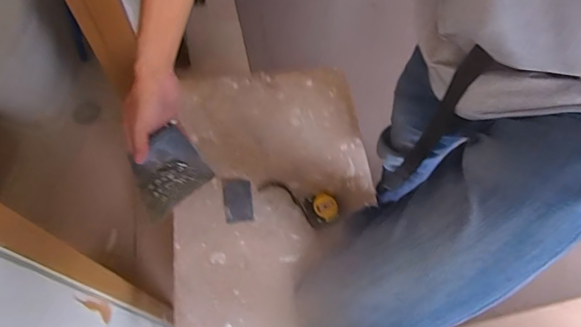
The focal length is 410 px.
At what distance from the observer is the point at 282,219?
84.6 centimetres

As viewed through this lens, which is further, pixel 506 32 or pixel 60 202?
pixel 60 202

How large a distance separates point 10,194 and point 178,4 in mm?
1337

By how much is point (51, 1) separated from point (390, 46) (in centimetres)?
145.5

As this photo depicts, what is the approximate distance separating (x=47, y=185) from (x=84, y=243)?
1.353 feet

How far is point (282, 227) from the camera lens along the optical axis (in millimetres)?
839

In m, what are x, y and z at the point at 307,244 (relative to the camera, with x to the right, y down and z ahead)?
(0.033, 0.163, 0.822)

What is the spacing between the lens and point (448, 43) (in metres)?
0.448

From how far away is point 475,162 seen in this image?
37.7cm

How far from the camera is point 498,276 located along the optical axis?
34.1 centimetres

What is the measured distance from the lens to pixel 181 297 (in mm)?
774

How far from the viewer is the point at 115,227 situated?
1375mm

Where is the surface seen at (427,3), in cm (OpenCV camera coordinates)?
(16.4, -19.2, 49.1)

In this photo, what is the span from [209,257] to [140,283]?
735 millimetres

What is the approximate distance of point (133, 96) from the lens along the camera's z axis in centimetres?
50.5

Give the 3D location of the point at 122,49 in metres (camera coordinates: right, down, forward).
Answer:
(-0.476, -0.323, 1.166)

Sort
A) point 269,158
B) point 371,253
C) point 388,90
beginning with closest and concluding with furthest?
point 371,253, point 269,158, point 388,90

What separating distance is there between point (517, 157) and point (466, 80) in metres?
0.097

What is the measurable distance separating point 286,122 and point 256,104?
0.084 meters

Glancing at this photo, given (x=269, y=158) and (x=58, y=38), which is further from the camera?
(x=58, y=38)

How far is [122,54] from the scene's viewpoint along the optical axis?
117.7 centimetres

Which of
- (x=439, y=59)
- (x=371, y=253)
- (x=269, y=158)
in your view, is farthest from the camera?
(x=269, y=158)
